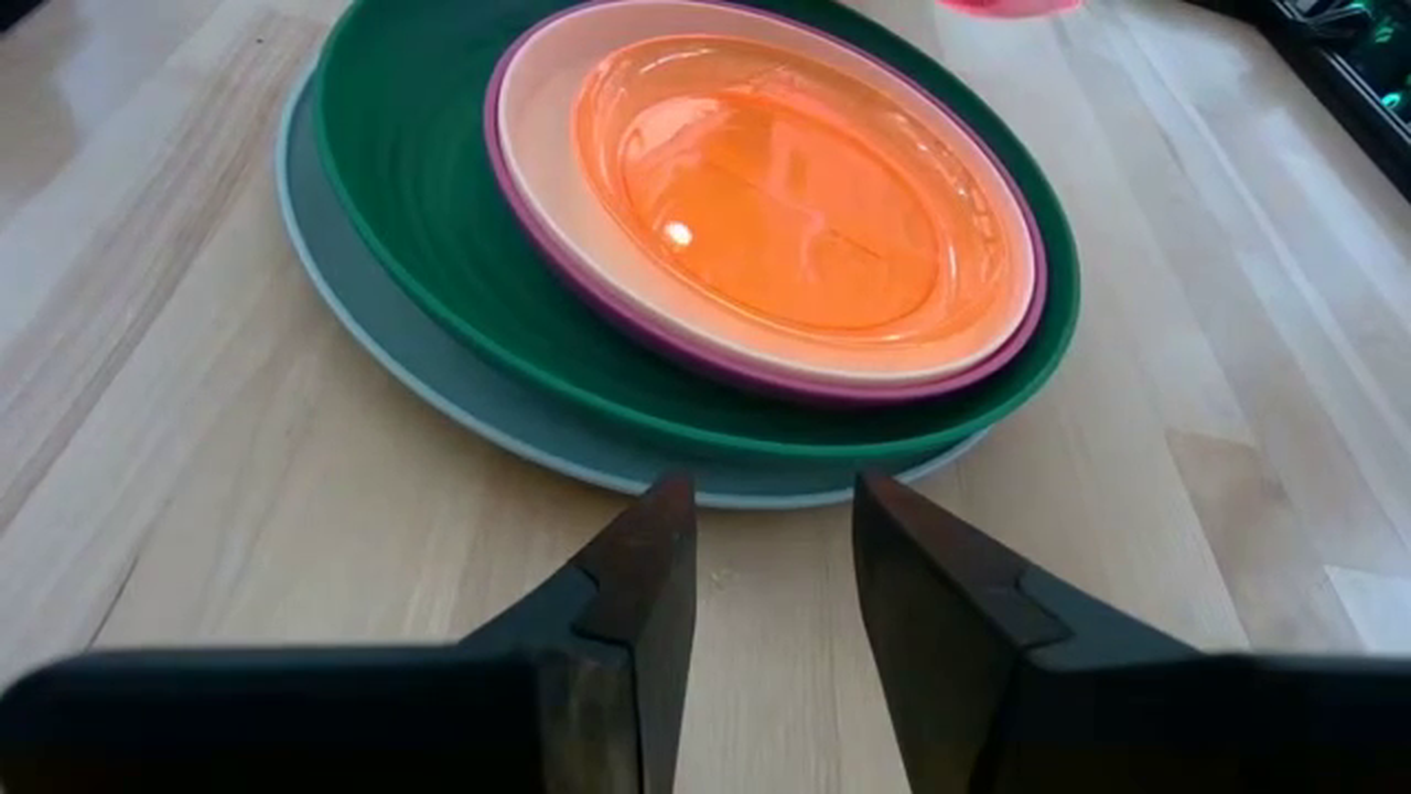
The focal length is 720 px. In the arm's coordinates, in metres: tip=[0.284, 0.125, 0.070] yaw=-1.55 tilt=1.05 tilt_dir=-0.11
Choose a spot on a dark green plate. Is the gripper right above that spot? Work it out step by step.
Dark green plate: at (413, 51)
Going straight down, the gripper lands at: (680, 672)
Error right in the picture ≈ -0.099 m
Error up in the picture ≈ 0.175 m
Picture right, in the arm's axes = (cos(yaw), sin(yaw)) = (cos(-1.55), sin(-1.55)) = (0.021, -1.000)
Picture up, in the arm's axes = (-sin(yaw), cos(yaw)) = (1.000, 0.021)
Move = error right · picture right + error up · picture up = -0.099 · (0.021, -1.000) + 0.175 · (1.000, 0.021) = (0.173, 0.103) m
New position = tip + move = (0.284, 0.125) + (0.173, 0.103) = (0.457, 0.228) m
Length of the move = √(0.173² + 0.103²) = 0.201 m
Lined up (within 0.02 m)? 0.201 ≥ 0.02, so no
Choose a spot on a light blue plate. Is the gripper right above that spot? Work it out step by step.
Light blue plate: at (508, 411)
Going straight down, the gripper lands at: (680, 672)
Error right in the picture ≈ -0.047 m
Error up in the picture ≈ 0.049 m
Picture right, in the arm's axes = (cos(yaw), sin(yaw)) = (cos(-1.55), sin(-1.55)) = (0.021, -1.000)
Picture up, in the arm's axes = (-sin(yaw), cos(yaw)) = (1.000, 0.021)
Move = error right · picture right + error up · picture up = -0.047 · (0.021, -1.000) + 0.049 · (1.000, 0.021) = (0.048, 0.048) m
New position = tip + move = (0.284, 0.125) + (0.048, 0.048) = (0.332, 0.173) m
Length of the move = √(0.048² + 0.048²) = 0.068 m
Lined up (within 0.02 m)? 0.068 ≥ 0.02, so no
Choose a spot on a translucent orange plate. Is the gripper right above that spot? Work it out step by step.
Translucent orange plate: at (810, 239)
Going straight down, the gripper lands at: (680, 672)
Error right in the picture ≈ 0.035 m
Error up in the picture ≈ 0.130 m
Picture right, in the arm's axes = (cos(yaw), sin(yaw)) = (cos(-1.55), sin(-1.55)) = (0.021, -1.000)
Picture up, in the arm's axes = (-sin(yaw), cos(yaw)) = (1.000, 0.021)
Move = error right · picture right + error up · picture up = 0.035 · (0.021, -1.000) + 0.130 · (1.000, 0.021) = (0.131, -0.032) m
New position = tip + move = (0.284, 0.125) + (0.131, -0.032) = (0.415, 0.093) m
Length of the move = √(0.131² + (-0.032)²) = 0.135 m
Lined up (within 0.02 m)? 0.135 ≥ 0.02, so no
